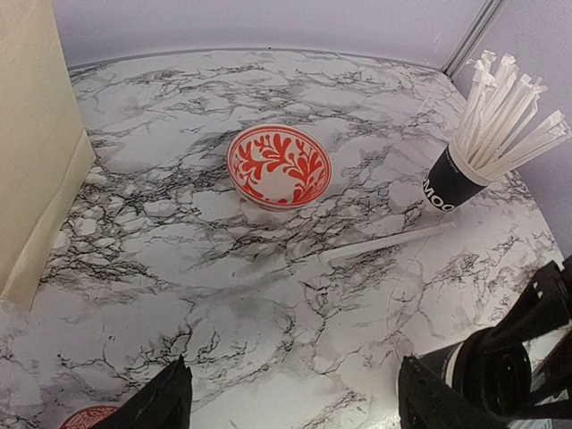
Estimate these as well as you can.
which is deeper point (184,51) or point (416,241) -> Point (184,51).
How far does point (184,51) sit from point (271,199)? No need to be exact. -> 37 cm.
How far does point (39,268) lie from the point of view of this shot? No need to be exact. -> 24 cm.
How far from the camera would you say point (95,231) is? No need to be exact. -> 29 cm.
